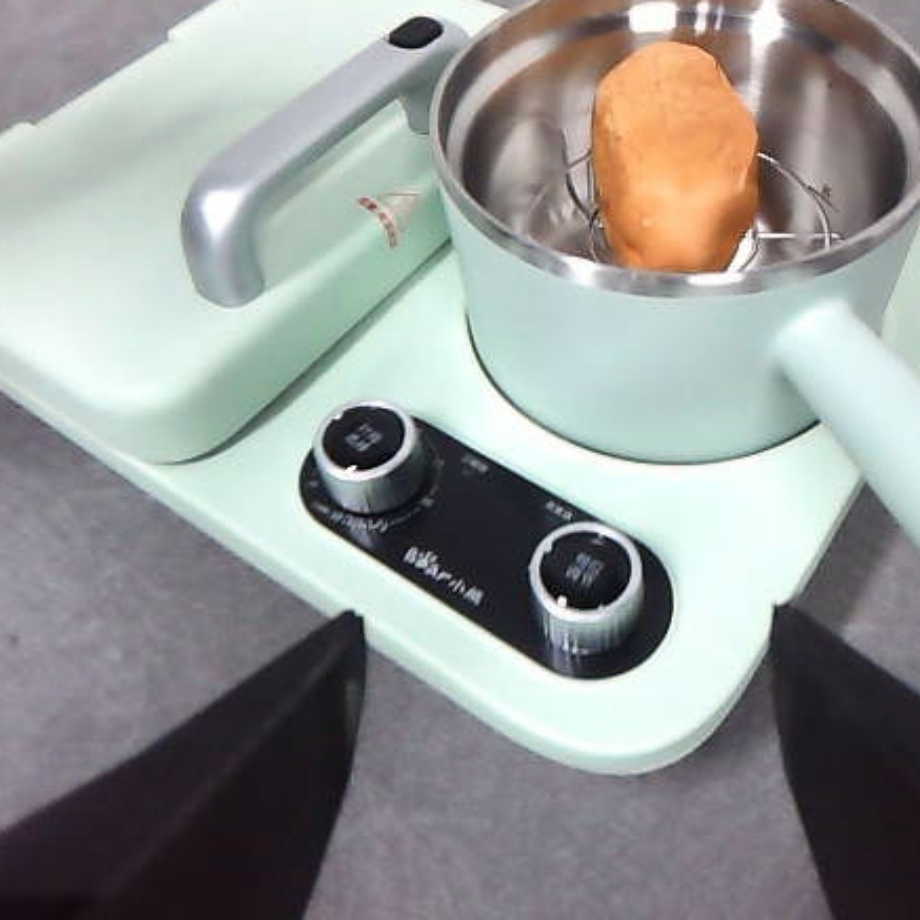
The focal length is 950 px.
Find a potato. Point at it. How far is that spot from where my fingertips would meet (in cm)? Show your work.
Where the fingertips would meet: pixel (569, 639), depth ≈ 12.3 cm
Potato: pixel (674, 150), depth ≈ 29.0 cm
Ahead = object depth − fingertip depth = 29.0 − 12.3 = 16.7 cm
Right of the fingertips ≈ 3.3 cm
Down from the fingertips ≈ -11.0 cm
Total distance = √(ahead² + right² + down²) = √(16.7² + 3.3² + (-11.0)²) = 20.3 cm
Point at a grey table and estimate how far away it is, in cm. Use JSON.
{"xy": [62, 624], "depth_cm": 35.1}
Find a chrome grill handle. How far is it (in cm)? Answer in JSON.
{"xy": [308, 125], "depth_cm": 32.0}
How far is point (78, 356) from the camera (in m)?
0.314
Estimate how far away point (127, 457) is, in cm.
32.7
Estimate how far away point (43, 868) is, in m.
0.070
